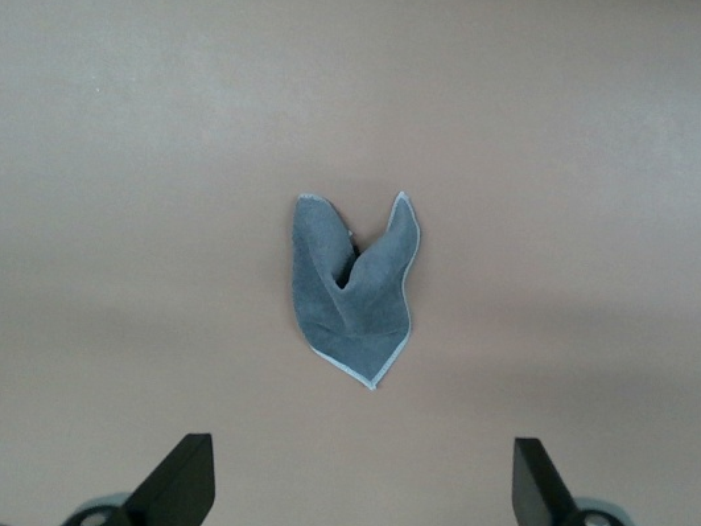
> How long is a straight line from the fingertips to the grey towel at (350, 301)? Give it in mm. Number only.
315
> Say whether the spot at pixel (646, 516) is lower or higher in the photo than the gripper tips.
lower
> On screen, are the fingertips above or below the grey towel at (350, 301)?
below
